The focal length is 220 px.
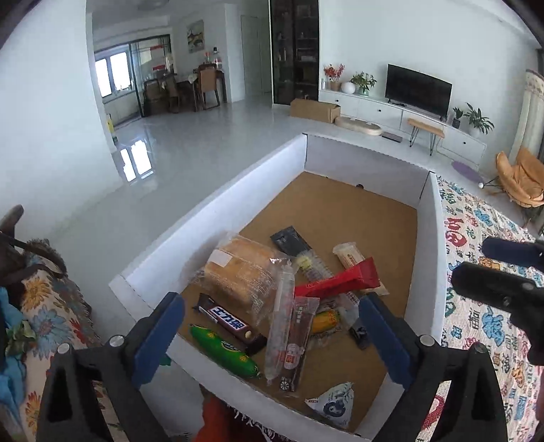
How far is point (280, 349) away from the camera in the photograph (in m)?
0.206

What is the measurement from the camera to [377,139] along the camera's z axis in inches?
84.72

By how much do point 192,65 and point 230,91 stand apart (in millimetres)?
1242

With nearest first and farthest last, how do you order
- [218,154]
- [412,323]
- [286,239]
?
1. [412,323]
2. [286,239]
3. [218,154]

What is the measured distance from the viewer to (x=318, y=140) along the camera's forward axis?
46.3 cm

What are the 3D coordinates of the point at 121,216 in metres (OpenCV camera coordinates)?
(-1.062, -0.047, 1.290)

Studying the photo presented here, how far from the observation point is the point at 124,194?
1504mm

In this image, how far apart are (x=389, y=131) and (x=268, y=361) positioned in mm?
2917

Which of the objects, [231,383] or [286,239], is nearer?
[231,383]

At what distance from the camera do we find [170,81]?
329.9cm

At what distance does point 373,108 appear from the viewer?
2.312 meters

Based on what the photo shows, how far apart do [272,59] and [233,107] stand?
109.8 centimetres

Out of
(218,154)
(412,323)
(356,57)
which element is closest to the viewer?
(412,323)

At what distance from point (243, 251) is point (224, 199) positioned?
0.267 feet

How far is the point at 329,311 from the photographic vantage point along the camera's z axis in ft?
0.780

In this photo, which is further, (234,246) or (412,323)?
(234,246)

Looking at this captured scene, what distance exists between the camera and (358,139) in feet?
7.005

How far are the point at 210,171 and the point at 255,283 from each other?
1582mm

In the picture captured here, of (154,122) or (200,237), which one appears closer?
(200,237)

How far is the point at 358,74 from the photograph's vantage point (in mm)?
2282

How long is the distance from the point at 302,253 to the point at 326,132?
2.284m

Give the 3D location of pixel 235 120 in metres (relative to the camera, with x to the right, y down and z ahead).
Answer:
(-0.504, -1.397, 2.782)

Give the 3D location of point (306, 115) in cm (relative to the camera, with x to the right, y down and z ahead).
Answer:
(45.5, -139.7, 263.4)
